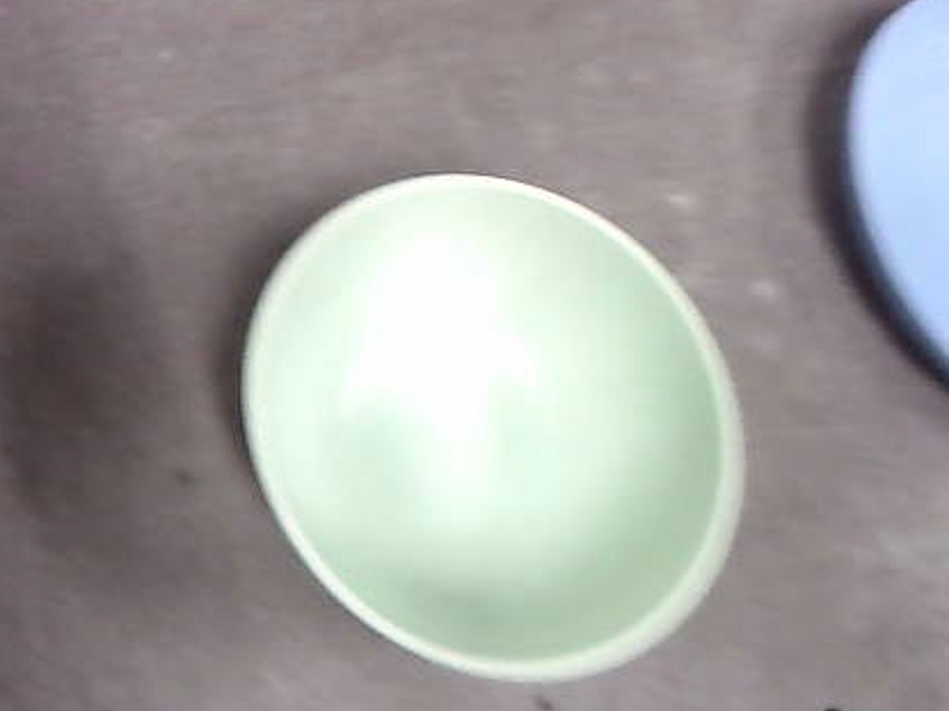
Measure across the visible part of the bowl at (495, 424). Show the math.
True size ≈ 14.3 cm
Opposite edges: (320, 219), (667, 635)
Size in the image = √((667 - 320)² + (635 - 219)²) = 542 px
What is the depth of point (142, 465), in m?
0.294
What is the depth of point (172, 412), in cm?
30.0
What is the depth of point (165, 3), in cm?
33.2
